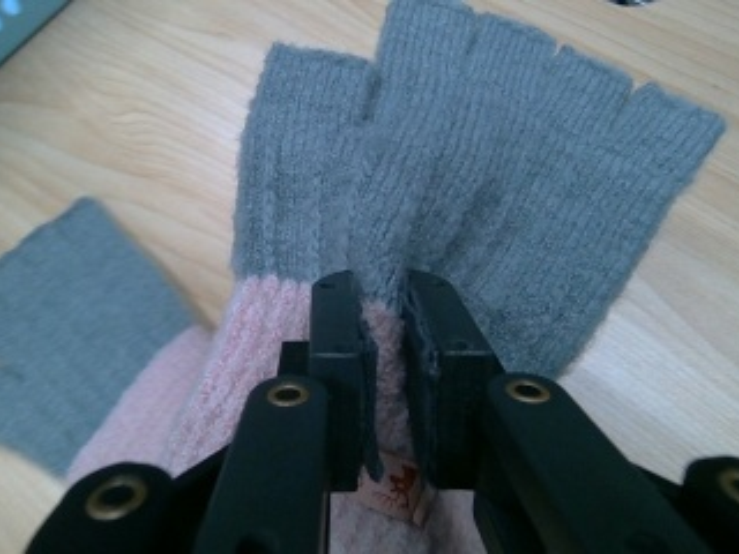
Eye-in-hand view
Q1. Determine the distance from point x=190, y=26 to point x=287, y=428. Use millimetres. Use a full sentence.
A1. Going straight from point x=190, y=26 to point x=287, y=428 covers 309 mm.

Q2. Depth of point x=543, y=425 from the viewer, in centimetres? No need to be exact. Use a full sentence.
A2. The distance from the camera to point x=543, y=425 is 6 cm.

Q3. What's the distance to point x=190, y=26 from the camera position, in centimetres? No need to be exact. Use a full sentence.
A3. Relative to the camera, point x=190, y=26 sits at a depth of 30 cm.

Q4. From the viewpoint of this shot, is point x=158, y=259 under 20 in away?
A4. yes

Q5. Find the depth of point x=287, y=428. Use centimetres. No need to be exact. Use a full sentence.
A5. Point x=287, y=428 appears at a camera distance of 6 cm.

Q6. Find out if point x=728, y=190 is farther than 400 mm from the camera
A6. no

